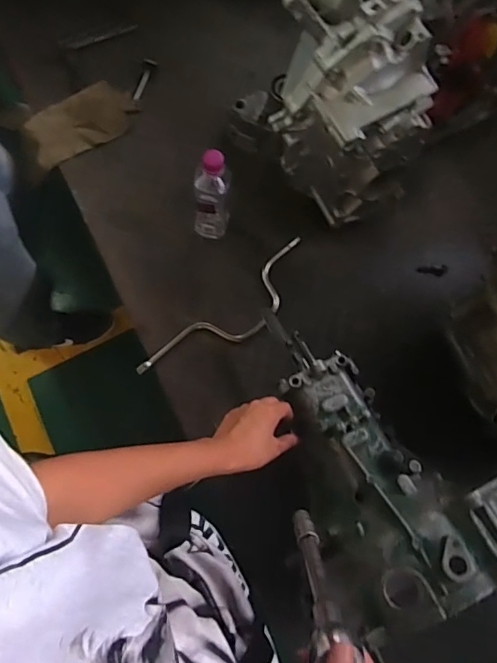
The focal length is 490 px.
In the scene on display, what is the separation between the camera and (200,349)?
2.690 feet

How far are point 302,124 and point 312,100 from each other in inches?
1.50

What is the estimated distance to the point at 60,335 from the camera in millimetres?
1461

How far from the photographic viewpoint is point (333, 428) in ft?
2.034

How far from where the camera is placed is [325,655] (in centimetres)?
36.7

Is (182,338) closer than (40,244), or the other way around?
(182,338)

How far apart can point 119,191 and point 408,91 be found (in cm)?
52.7

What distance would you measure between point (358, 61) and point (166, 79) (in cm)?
50.7

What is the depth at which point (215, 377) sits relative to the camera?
821 millimetres

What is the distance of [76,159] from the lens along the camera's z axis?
0.931 meters

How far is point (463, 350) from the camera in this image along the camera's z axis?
0.643 m

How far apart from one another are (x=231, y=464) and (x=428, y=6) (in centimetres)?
64.0

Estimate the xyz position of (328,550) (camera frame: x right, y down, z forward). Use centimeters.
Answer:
(8.9, 24.2, 55.8)

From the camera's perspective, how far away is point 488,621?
83.6cm

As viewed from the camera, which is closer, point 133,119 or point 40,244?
point 133,119

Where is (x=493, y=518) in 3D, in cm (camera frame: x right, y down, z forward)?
(24.9, 19.0, 51.7)

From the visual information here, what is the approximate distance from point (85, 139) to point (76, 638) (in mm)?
909

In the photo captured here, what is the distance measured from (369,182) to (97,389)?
1013 millimetres

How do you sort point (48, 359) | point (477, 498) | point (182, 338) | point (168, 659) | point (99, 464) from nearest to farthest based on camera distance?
point (168, 659), point (99, 464), point (477, 498), point (182, 338), point (48, 359)

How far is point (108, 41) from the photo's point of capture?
1.005 m

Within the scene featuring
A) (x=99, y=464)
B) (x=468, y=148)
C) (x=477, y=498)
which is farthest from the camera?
(x=468, y=148)

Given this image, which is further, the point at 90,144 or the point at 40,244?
the point at 40,244

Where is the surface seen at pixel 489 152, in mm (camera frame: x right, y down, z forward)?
(606, -451, 1240)
